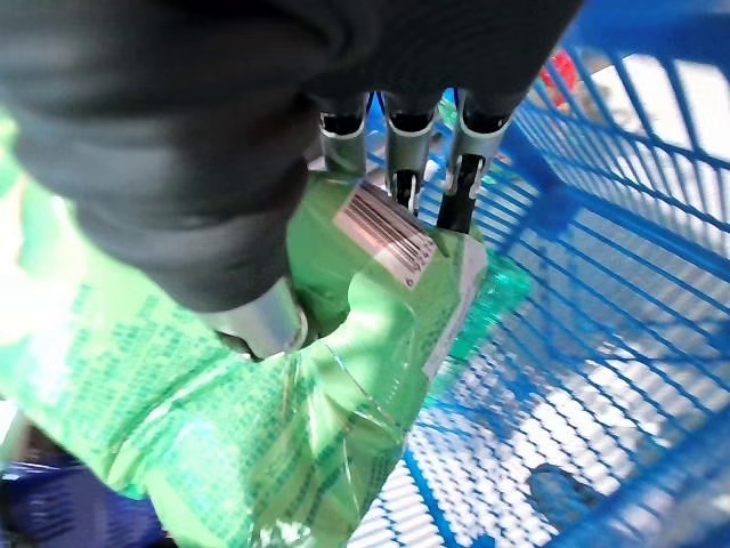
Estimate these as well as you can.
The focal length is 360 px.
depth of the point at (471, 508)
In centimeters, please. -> ~35.0 cm
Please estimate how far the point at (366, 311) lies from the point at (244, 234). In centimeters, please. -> ~5.9 cm
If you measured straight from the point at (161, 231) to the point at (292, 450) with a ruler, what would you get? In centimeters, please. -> ~8.0 cm
